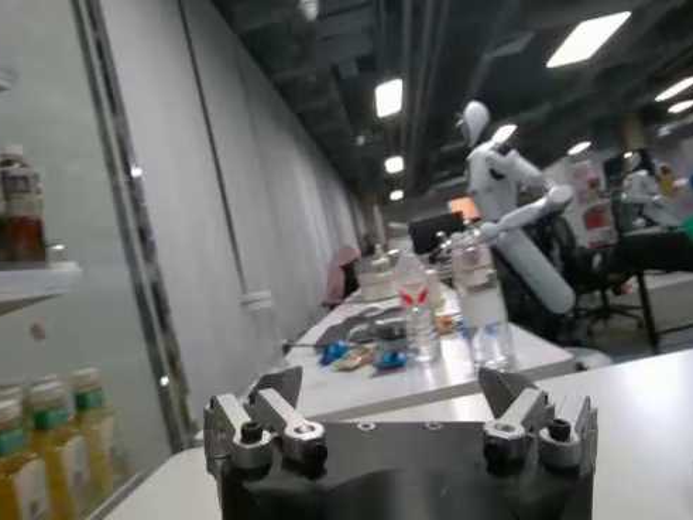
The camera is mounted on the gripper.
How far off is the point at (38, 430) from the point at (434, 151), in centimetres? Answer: 602.2 centimetres.
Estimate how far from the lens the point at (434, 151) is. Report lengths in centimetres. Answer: 620.4 centimetres.
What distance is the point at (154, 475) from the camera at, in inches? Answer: 23.3 inches.
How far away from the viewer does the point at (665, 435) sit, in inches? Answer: 15.2 inches.
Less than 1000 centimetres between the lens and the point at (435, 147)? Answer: Yes.
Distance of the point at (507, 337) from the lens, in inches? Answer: 27.4 inches.
